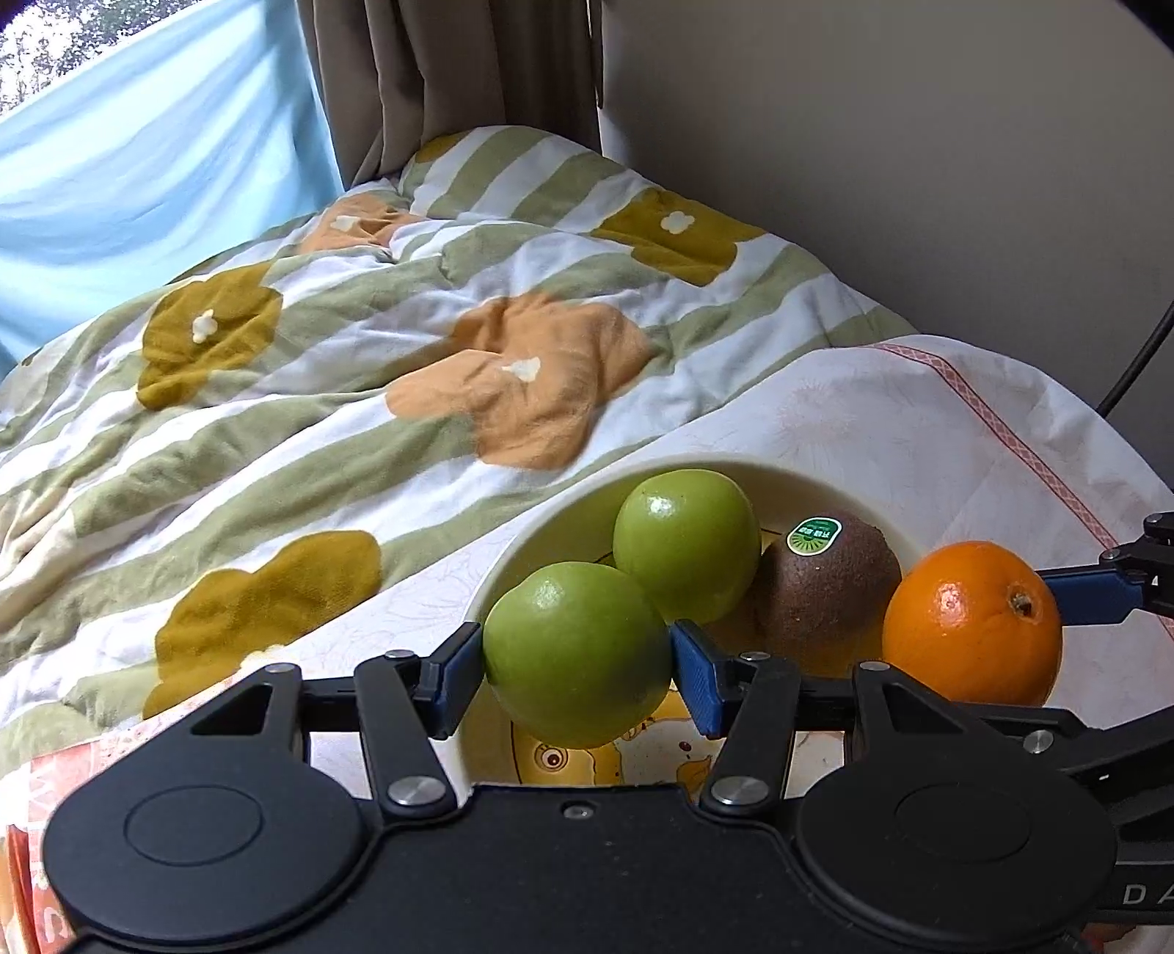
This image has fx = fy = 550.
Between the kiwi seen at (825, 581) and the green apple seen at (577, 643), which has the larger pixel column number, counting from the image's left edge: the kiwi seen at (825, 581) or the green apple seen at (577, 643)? the kiwi
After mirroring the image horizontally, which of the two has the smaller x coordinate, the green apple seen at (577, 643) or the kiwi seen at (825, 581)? the kiwi
